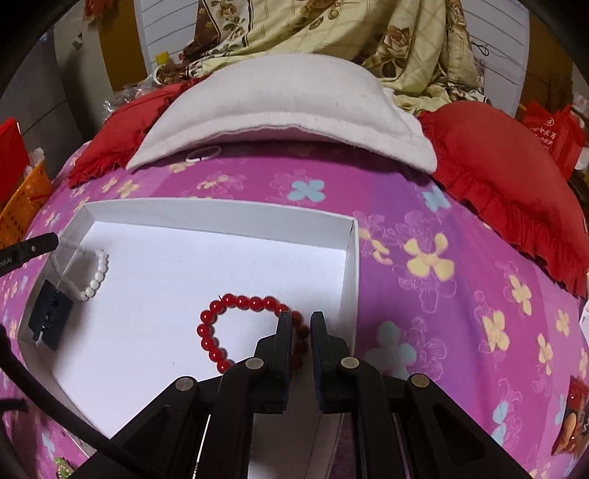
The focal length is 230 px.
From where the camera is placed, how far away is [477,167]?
0.617 ft

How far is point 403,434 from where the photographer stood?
5.1 centimetres

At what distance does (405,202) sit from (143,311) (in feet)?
0.814

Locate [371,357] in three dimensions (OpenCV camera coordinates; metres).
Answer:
(0.045, 0.057, 0.122)

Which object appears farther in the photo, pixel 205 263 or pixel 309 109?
pixel 309 109

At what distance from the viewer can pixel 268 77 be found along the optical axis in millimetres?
202

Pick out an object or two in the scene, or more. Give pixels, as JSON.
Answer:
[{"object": "snack packet", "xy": [570, 416]}, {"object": "white bracelet", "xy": [94, 283]}, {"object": "white ring", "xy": [204, 153]}, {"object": "red bead bracelet", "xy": [220, 324]}, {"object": "blue clip", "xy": [51, 316]}]

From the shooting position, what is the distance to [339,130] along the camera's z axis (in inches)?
7.76

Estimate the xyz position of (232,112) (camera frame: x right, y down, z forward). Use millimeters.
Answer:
(-73, -171, 213)

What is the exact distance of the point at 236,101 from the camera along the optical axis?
8.14 inches

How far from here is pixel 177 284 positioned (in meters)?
0.157

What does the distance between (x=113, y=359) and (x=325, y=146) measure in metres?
0.318

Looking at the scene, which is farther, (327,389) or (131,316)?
(131,316)

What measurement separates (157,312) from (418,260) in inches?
8.04

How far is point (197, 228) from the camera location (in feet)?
0.605

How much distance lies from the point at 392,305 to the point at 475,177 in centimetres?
20.2

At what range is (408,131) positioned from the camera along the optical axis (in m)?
0.191

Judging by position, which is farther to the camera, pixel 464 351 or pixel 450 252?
pixel 450 252
